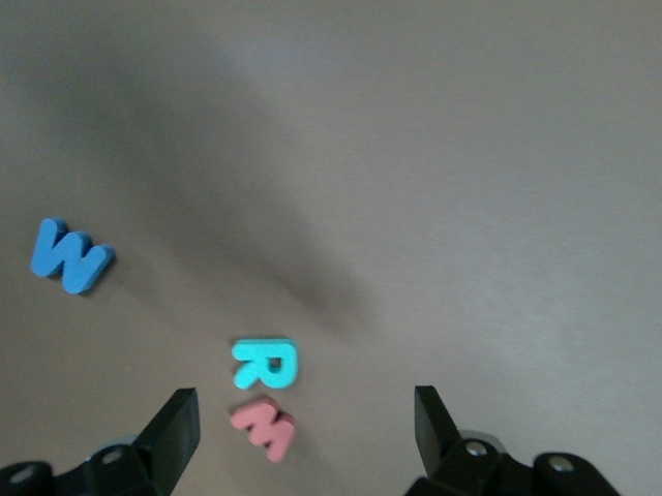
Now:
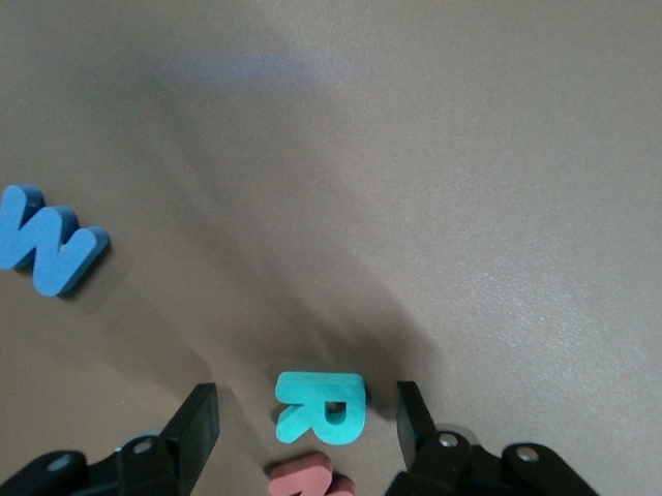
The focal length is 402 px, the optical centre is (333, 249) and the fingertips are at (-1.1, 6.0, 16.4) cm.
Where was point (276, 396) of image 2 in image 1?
[234, 356]
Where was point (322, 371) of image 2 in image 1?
[264, 337]
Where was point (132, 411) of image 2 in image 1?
[133, 374]
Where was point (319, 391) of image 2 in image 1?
[263, 351]
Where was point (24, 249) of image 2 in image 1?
[55, 262]
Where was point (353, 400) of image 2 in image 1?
[287, 356]
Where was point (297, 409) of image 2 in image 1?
[248, 364]
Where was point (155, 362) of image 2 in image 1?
[148, 338]
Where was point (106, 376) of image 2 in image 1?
[113, 350]
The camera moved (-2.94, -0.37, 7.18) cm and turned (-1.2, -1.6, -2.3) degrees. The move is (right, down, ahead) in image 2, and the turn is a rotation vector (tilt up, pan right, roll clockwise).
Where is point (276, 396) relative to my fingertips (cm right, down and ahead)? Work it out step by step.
Same point in image 1: (234, 356)
Lens distortion: small
With the camera's turn undone = (234, 356) rotated by (1.2, 1.6, 2.3) degrees = (242, 343)
Disparity in y = 343 - 396 = -53 px
Pixels from centre = 343 - 249 = 94 px
Depth = (focal length × move down - pixels from centre × move ahead) / disparity = (402 × (-0.37) - 94 × 7.18) / (-53) = (-148.74 - 674.92) / (-53) = -823.66 / (-53) = 15.5 cm
Right of the camera = (x - centre x) × depth / focal length = (276 - 333) × 15.5 / 402 = -2.2 cm
Down from the camera = (y - centre y) × depth / focal length = (396 - 249) × 15.5 / 402 = 5.7 cm
Offset = (right, down, depth) - fingertips = (-2.2, 5.7, 15.5) - (-1.1, 6.0, 16.4) = (-1.1, -0.3, -0.9) cm
Is that point where the fingertips would close? yes
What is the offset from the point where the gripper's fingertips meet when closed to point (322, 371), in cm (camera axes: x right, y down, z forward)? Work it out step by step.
Same point in image 1: (264, 337)
Lens distortion: small
With the camera's turn undone = (264, 337) rotated by (1.2, 1.6, 2.3) degrees = (273, 325)
Disparity in x = 273 - 322 = -49 px
Pixels from centre = 273 - 333 = -60 px
Depth = (focal length × move right - pixels from centre × move ahead) / disparity = (402 × (-2.94) - (-60) × 7.18) / (-49) = (-1181.88 - (-430.8)) / (-49) = -751.08 / (-49) = 15.3 cm
Right of the camera = (x - centre x) × depth / focal length = (322 - 333) × 15.3 / 402 = -0.4 cm
Down from the camera = (y - centre y) × depth / focal length = (371 - 249) × 15.3 / 402 = 4.6 cm
Offset = (right, down, depth) - fingertips = (-0.4, 4.6, 15.3) - (-1.1, 6.0, 16.4) = (0.7, -1.4, -1.1) cm
Is that point where the fingertips would close? maybe
